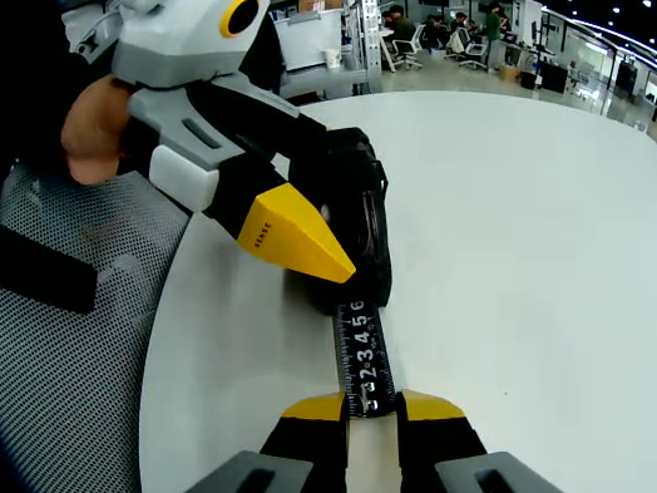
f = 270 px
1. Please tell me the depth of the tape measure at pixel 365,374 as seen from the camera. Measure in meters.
0.120 m
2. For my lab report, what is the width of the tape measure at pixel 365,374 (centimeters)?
2.3 cm
